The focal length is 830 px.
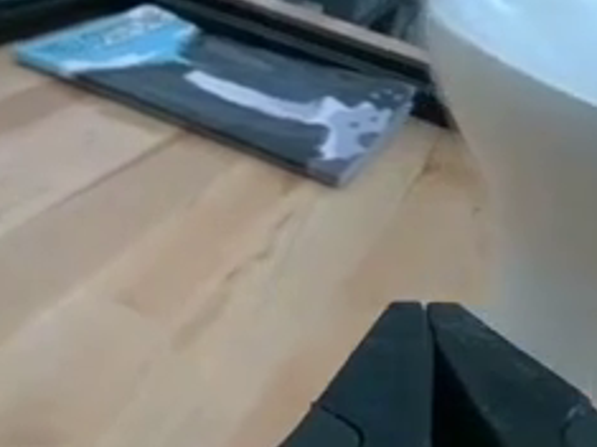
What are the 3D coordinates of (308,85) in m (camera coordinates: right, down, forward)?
(0.008, -0.096, 0.569)

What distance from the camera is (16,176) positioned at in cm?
39.5

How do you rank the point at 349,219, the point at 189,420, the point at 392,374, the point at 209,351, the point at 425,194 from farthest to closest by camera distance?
the point at 425,194
the point at 349,219
the point at 209,351
the point at 189,420
the point at 392,374

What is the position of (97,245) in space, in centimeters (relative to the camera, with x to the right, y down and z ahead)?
(-8.6, 0.9, 36.1)

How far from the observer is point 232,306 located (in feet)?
1.133

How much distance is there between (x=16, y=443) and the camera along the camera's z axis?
0.850 ft

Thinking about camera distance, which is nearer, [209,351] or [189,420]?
[189,420]

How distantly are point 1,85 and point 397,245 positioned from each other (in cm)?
24.6

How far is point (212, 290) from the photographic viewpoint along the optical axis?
35.1 centimetres

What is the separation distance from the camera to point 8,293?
321 mm

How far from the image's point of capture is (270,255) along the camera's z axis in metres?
0.386

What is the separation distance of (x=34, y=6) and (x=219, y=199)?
238mm

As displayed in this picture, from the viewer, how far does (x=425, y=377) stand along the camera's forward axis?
8.2 centimetres

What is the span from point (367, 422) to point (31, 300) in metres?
0.270

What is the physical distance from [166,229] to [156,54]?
0.216 metres

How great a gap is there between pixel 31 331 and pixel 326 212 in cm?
17.7

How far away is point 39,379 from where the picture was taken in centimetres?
28.4

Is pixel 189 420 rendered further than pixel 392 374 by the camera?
Yes

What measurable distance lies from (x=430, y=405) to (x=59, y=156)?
0.372 metres

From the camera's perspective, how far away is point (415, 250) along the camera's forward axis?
1.378ft

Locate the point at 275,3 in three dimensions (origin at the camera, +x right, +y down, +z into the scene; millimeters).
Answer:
(-19, -196, 734)

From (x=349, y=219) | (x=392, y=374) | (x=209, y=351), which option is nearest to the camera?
(x=392, y=374)
